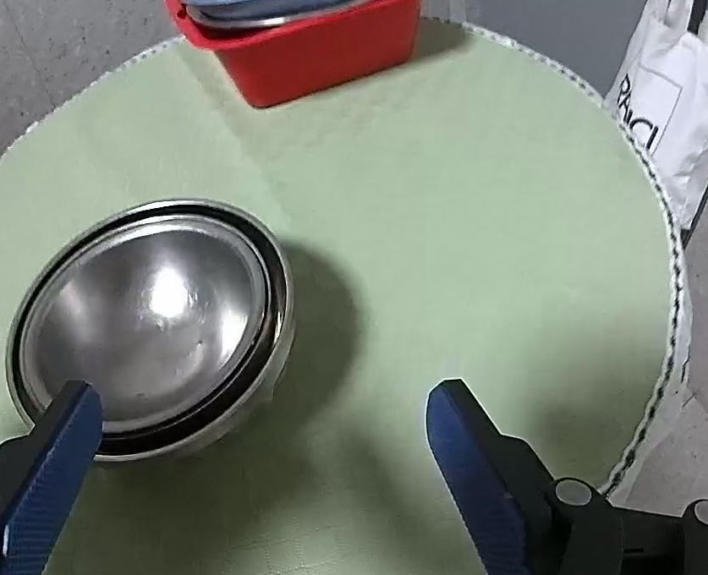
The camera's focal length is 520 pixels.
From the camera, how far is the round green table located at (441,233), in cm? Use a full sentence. The distance between the lens and the round green table located at (441,233) is 32.1cm.
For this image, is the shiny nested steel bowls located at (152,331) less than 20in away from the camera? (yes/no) Yes.
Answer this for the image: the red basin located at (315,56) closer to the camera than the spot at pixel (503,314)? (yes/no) No.
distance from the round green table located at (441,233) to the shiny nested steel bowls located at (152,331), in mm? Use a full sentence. A straight line from the round green table located at (441,233) to the shiny nested steel bowls located at (152,331) would be 178mm long.
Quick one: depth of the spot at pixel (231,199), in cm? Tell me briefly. The spot at pixel (231,199) sits 35.5cm from the camera.
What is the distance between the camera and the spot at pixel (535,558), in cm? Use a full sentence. The camera is separated from the spot at pixel (535,558) by 7.4cm.
